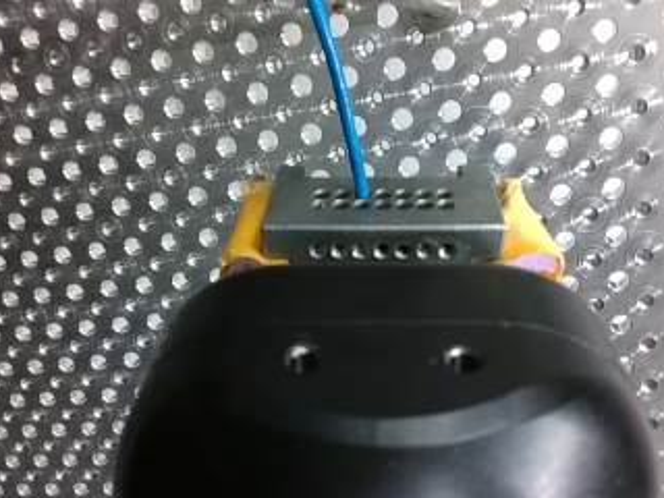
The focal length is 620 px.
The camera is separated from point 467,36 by 0.24 meters.
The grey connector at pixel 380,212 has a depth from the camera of 0.14 meters.
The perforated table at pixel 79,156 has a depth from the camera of 0.30 meters.
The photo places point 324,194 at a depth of 0.15 meters.
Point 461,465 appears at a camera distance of 0.08 meters.
